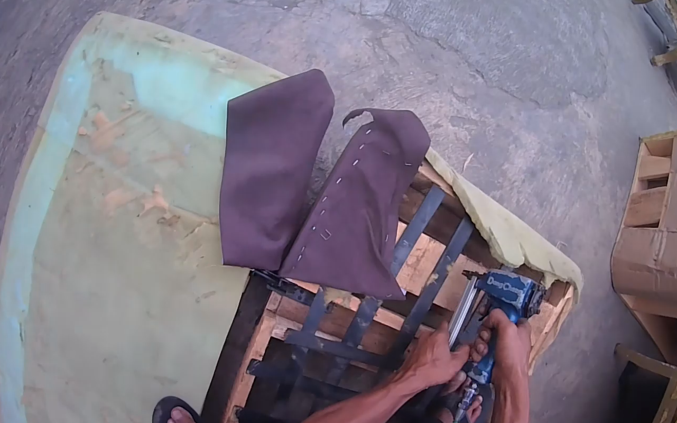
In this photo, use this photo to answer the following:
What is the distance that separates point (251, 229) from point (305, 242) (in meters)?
0.09

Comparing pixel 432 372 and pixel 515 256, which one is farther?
pixel 515 256

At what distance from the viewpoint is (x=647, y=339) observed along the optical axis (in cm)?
80.3

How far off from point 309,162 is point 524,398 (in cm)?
45.4

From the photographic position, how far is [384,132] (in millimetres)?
469

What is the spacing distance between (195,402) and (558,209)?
972 mm

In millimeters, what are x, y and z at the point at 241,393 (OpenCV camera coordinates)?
(-173, 290, 460)

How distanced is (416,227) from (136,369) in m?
0.53

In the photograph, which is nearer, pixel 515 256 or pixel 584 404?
pixel 515 256

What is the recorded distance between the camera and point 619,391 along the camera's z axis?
2.444ft

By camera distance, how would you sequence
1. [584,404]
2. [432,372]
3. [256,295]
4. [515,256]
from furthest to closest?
[584,404] > [256,295] > [515,256] > [432,372]

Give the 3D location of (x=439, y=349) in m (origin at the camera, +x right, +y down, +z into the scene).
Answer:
(0.148, 0.205, 0.435)

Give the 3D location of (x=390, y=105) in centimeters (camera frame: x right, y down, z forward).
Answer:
(11.0, -24.1, 70.0)

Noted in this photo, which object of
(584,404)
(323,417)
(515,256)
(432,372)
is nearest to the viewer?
(323,417)

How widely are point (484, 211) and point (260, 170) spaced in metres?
0.35

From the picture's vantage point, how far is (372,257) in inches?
19.53

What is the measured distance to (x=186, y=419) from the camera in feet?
1.35

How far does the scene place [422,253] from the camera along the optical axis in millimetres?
513

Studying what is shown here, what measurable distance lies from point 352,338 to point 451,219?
0.969 feet

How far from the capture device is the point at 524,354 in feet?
1.17

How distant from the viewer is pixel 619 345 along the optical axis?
2.517ft

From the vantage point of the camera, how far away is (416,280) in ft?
1.71
